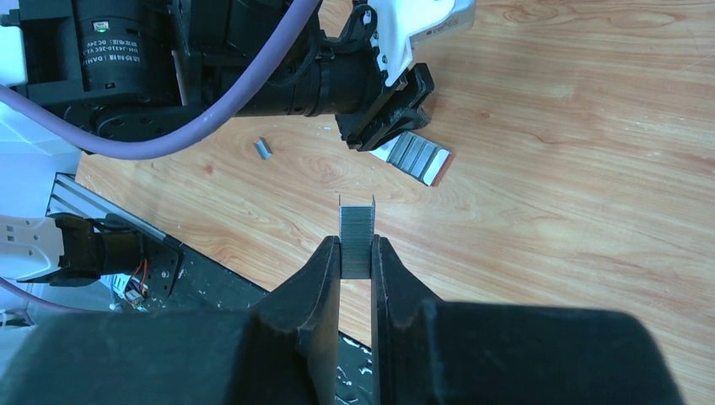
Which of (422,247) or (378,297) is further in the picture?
(422,247)

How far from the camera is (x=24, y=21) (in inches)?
7.16

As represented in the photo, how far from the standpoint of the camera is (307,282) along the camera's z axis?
94mm

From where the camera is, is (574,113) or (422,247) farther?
(422,247)

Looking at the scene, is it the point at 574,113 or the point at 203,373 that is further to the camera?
the point at 574,113

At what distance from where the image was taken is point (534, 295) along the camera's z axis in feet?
1.032

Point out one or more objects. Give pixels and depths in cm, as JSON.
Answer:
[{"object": "wooden table", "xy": [590, 169], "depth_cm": 30.2}, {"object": "small box", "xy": [419, 158], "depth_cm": 36.5}]

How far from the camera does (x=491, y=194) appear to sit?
13.30 inches

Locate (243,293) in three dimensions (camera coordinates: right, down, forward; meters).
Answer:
(-0.142, 0.119, 0.465)

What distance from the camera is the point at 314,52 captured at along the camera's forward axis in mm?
229

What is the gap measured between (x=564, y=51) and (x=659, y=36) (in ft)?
0.216

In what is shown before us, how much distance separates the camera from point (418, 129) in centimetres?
37.4

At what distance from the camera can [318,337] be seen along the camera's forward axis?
6.8 cm

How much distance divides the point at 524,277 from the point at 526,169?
97mm

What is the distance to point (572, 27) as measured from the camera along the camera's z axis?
316mm

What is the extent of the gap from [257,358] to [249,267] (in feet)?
1.471

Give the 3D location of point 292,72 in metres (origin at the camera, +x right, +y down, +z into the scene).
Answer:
(-0.039, -0.081, 0.229)

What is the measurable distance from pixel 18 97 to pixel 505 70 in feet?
1.162
